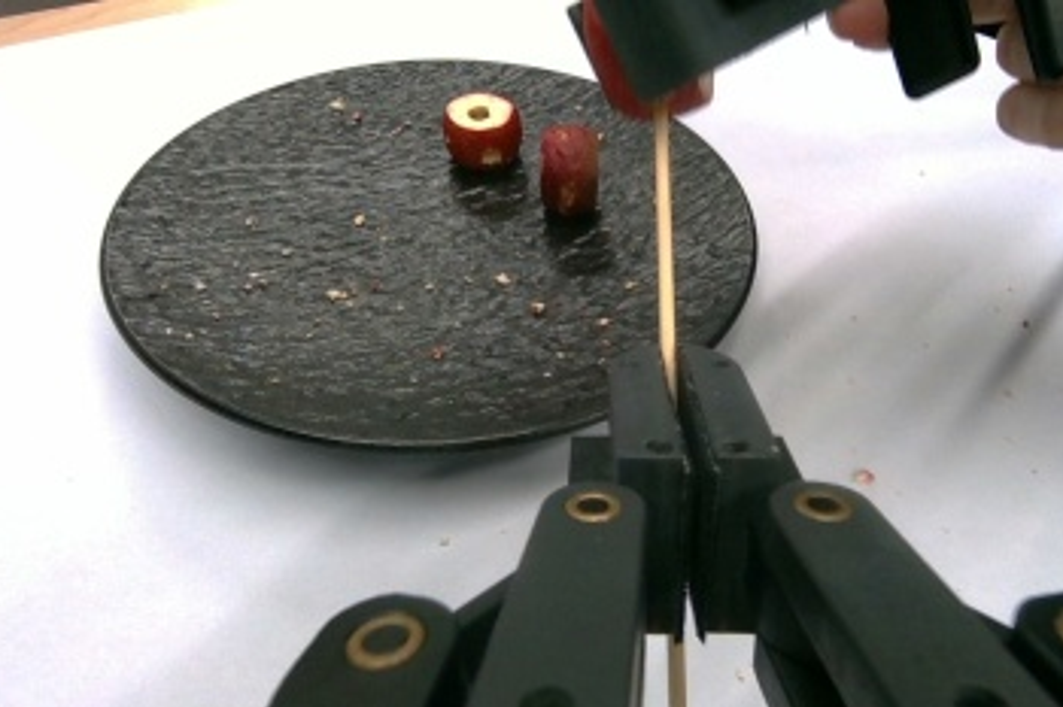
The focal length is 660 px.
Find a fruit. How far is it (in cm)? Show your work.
Pixel: (481, 113)
Edges: (482, 92), (482, 171)
Span in the image = 171 - 92 = 79 px
Real span: about 3.2 cm
Distance = focal length * real span / span in the image = 660 * 3.2 / 79 = 26.7 cm
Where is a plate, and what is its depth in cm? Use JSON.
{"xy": [353, 289], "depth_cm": 20.8}
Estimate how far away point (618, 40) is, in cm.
11.3
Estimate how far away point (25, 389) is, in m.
0.185
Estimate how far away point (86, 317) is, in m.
0.204
